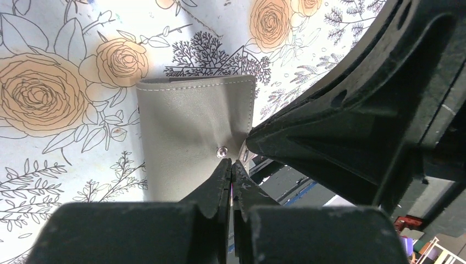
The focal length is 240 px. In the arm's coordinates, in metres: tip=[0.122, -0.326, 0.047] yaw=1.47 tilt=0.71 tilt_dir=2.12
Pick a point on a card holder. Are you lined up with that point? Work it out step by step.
Card holder: at (187, 126)
Spot straight below the gripper: (216, 152)
Offset right in the image: about -0.018 m
Offset up in the image: about 0.023 m
Image right, in the arm's axes = (cos(yaw), sin(yaw)) = (cos(1.47), sin(1.47)) = (0.101, 0.995)
Image up, in the arm's axes = (-sin(yaw), cos(yaw)) = (-0.995, 0.101)
Move = offset right * image right + offset up * image up = -0.018 * (0.101, 0.995) + 0.023 * (-0.995, 0.101) = (-0.025, -0.016) m
New position = tip + move = (0.122, -0.326) + (-0.025, -0.016) = (0.097, -0.342) m
Length of the move = sqrt((-0.025)^2 + (-0.016)^2) = 0.030 m
Lined up (within 0.02 m)? 0.030 >= 0.02, so no
